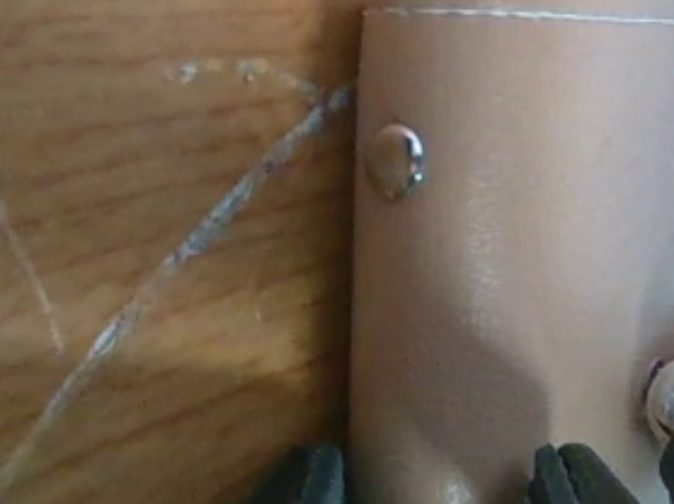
What's the distance between pixel [503, 342] and pixel [396, 73]?
1: 15 mm
2: 27 mm
3: 9 mm
2: 27 mm
Distance between pixel [444, 18] and pixel [413, 27] please
3 mm.
distance from camera to pixel [413, 27]?
1: 139 mm
2: 82 mm
2: 82 mm
Compute the depth of pixel [396, 73] in camera coordinates.
1: 84 mm
2: 152 mm
3: 25 mm
4: 46 mm
1: 84 mm
camera to pixel [503, 342] distance pls
1: 60 mm
2: 88 mm
2: 88 mm
Please estimate how far pixel [406, 182] lies from pixel [473, 64].
12 mm.
Is pixel [406, 182] at less than 34 mm from the camera?
1: No
2: Yes
1: No
So how far away from us is pixel [473, 64] in this picture?
1: 156 mm
2: 81 mm
2: 81 mm
